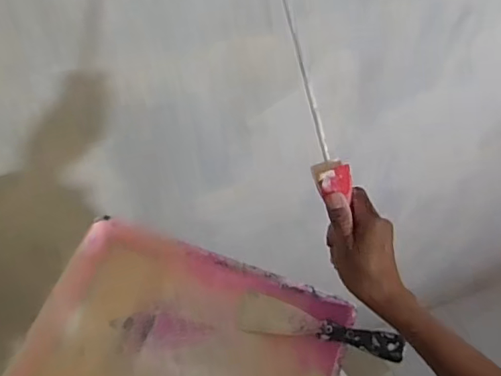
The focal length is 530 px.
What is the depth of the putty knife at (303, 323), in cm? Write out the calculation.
Edges: (238, 307), (405, 342)
Actual size across the view ≈ 19.5 cm
Apparent size = √((405 − 238)² + (342 − 307)²) = 171 px
Depth = focal length × actual size ÷ apparent size = 530 × 19.5 ÷ 171 = 60.4 cm
